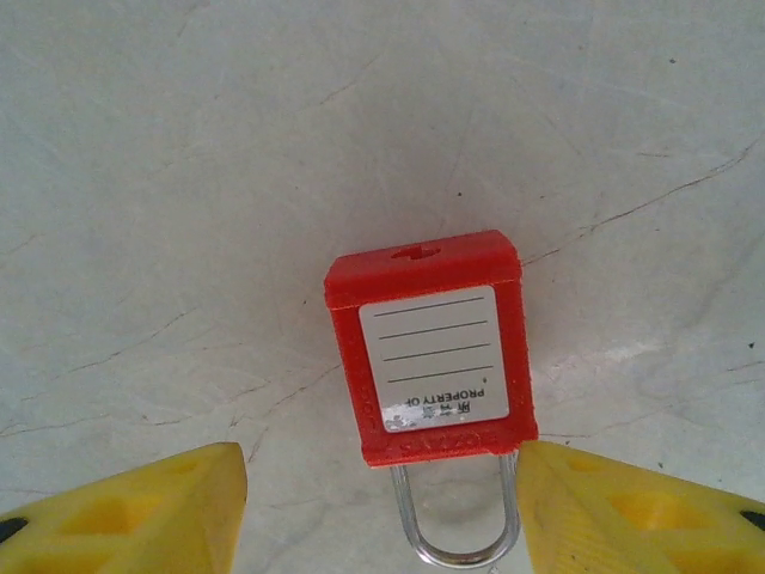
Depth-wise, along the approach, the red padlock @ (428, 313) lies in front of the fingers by 0.5 inches.
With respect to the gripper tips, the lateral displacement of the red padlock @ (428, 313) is 0.4 inches right.
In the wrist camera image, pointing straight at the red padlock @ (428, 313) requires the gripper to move up.
